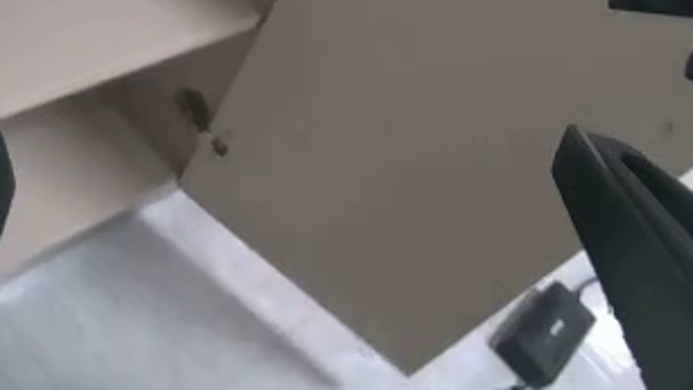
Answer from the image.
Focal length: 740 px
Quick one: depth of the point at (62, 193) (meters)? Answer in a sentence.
The z-distance from the camera to the point at (62, 193) is 0.779 m.

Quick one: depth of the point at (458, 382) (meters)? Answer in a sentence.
The z-distance from the camera to the point at (458, 382) is 1.161 m.

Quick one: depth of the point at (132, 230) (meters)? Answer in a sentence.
The z-distance from the camera to the point at (132, 230) is 0.946 m.

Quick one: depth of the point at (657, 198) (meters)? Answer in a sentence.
The z-distance from the camera to the point at (657, 198) is 0.112 m.

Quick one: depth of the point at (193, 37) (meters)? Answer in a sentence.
The z-distance from the camera to the point at (193, 37) is 0.654 m.

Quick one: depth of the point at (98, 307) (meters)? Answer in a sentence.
The z-distance from the camera to the point at (98, 307) is 0.867 m.

